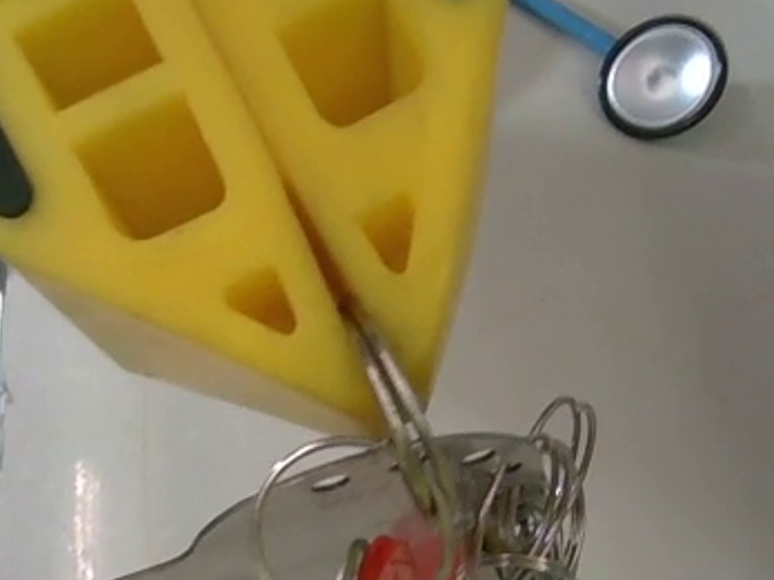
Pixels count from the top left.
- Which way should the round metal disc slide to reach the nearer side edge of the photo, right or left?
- Right.
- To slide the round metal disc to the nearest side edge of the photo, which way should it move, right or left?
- Right.
